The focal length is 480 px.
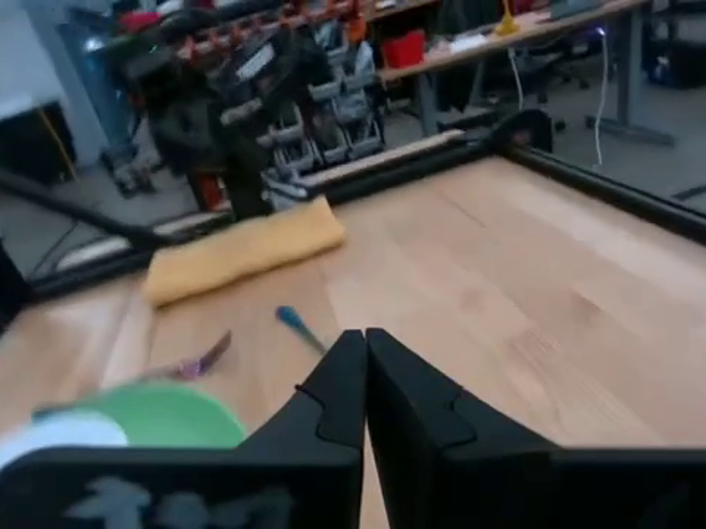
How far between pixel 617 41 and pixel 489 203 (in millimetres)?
2882

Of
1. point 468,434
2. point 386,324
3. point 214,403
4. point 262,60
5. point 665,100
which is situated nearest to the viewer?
point 468,434

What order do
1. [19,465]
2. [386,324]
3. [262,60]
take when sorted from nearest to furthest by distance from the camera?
[19,465], [386,324], [262,60]

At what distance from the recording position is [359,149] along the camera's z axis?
2243 mm

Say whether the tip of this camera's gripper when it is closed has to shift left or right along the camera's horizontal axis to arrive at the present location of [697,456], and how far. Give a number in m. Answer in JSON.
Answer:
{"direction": "right", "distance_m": 0.023}

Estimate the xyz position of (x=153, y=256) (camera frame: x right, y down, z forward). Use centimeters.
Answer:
(-28.5, -1.2, 66.0)

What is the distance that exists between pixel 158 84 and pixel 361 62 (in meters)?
1.78

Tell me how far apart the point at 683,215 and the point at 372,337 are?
0.44 meters

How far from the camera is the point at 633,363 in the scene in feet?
1.04

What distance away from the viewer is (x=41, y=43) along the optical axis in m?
4.28

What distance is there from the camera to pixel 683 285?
373 millimetres

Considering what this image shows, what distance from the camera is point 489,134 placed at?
71.2cm

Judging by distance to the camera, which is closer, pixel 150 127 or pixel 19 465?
pixel 19 465

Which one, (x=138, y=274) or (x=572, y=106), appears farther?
(x=572, y=106)

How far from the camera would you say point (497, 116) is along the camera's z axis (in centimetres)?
268.9

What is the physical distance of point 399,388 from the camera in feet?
0.25

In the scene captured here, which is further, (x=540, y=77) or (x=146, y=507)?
(x=540, y=77)

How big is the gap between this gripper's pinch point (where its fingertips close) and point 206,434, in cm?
24.7

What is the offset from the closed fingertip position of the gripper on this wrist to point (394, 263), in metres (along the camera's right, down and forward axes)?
(0.041, -0.020, 0.397)

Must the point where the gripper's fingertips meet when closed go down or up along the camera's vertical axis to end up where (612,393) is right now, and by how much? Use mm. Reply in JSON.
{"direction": "down", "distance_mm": 60}

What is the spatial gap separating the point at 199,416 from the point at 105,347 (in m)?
0.24

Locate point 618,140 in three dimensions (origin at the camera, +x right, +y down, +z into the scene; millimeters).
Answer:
(1528, -720, 2872)

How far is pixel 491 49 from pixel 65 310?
2.19 m

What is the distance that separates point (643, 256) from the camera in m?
0.42

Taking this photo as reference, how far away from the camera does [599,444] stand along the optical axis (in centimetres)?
27.4

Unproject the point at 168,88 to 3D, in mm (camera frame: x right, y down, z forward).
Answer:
(-195, -186, 488)

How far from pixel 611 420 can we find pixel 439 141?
1.904ft
